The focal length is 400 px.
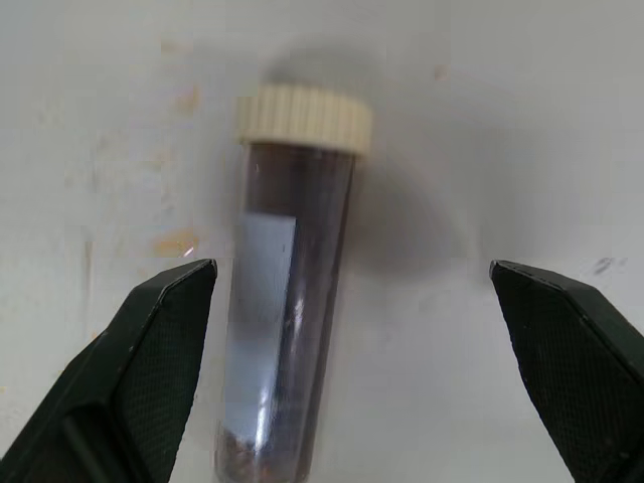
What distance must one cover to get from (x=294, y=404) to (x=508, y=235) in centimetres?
7.3

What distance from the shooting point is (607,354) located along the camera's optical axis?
0.062 metres

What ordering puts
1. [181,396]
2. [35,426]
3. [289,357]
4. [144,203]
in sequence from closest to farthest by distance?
[35,426]
[181,396]
[289,357]
[144,203]

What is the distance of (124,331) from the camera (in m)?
0.064

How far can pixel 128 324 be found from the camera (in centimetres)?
6.5

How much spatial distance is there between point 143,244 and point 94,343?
71 millimetres

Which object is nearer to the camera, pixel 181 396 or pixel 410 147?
pixel 181 396

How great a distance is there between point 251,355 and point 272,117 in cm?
5.8

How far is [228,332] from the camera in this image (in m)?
0.101

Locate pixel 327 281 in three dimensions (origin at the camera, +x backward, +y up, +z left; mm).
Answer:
(-99, -10, -2)

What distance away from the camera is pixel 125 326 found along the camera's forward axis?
0.213 feet

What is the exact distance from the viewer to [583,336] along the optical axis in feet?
0.219

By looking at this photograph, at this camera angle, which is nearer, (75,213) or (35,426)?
(35,426)

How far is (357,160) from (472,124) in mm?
32

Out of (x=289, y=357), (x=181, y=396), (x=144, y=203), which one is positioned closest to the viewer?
(x=181, y=396)

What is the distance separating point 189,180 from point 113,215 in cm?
3.0

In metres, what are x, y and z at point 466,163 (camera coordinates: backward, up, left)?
(-0.106, 0.021, -0.040)

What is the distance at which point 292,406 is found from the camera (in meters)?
0.101

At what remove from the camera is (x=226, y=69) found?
11.5cm

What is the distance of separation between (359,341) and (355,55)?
0.262 feet

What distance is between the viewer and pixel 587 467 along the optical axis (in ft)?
0.216

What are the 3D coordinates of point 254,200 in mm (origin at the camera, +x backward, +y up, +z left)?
(-99, 10, 16)
